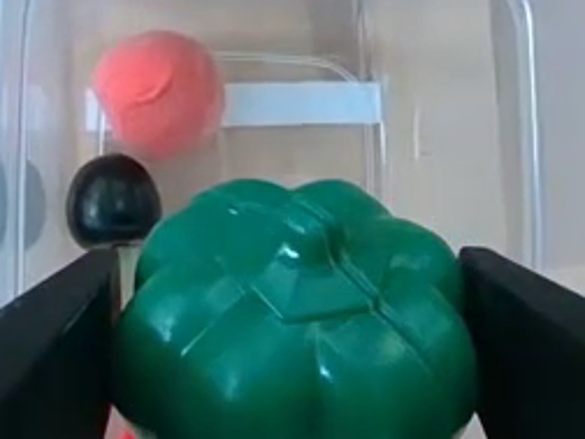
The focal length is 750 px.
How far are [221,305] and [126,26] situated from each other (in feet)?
0.464

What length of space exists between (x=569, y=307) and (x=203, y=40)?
0.495 feet

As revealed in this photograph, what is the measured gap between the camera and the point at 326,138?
22.4 cm

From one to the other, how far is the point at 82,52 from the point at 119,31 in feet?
0.040

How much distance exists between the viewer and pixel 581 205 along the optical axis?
0.804 feet

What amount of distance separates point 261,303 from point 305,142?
0.138 metres

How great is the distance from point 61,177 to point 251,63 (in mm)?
64

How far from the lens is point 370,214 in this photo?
100mm

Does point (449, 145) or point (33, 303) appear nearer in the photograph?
point (33, 303)

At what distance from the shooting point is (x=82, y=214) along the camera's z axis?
0.186 metres

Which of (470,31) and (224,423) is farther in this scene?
(470,31)

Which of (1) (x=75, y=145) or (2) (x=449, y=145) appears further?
(2) (x=449, y=145)

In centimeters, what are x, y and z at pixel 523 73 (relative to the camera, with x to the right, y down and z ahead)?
(7.2, -4.6, 23.8)

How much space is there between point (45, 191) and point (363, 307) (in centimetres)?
13.9

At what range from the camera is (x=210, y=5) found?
8.39 inches

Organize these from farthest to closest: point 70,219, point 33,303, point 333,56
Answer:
point 333,56 → point 70,219 → point 33,303

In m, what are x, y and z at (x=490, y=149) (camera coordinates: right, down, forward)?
(0.061, -0.022, 0.237)

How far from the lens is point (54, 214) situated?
0.674ft

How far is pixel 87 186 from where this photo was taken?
186 millimetres

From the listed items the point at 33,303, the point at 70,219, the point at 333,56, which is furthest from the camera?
the point at 333,56

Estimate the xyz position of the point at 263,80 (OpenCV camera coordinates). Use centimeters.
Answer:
(-0.9, -4.1, 21.9)

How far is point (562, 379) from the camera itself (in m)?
0.081

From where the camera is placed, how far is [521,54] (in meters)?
0.237
